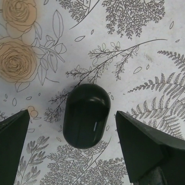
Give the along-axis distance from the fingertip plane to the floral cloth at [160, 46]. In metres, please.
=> 0.040 meters
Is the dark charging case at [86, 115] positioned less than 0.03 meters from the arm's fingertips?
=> yes
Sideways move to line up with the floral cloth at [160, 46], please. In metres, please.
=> 0.076 meters right
